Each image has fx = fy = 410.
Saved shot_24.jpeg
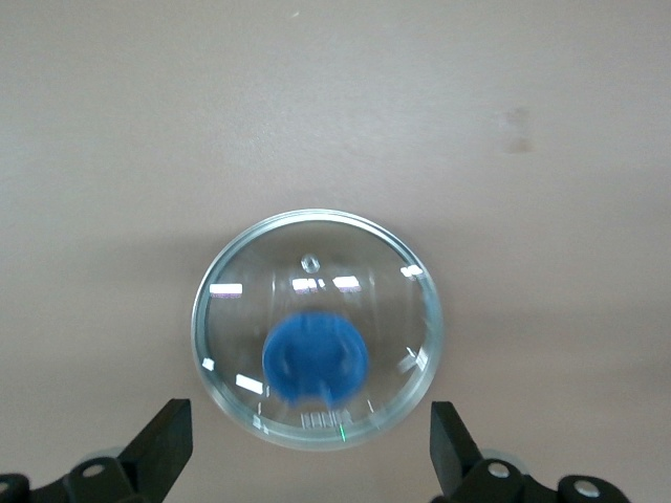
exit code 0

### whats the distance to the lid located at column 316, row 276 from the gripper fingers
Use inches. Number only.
5.1

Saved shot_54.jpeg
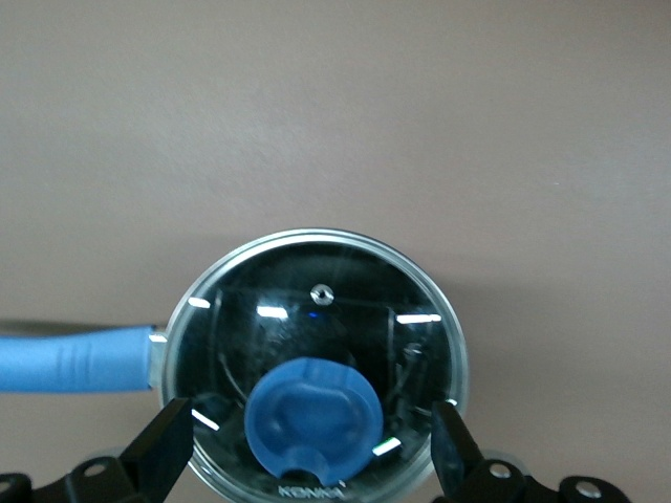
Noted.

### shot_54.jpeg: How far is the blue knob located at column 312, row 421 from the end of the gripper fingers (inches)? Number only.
0.8

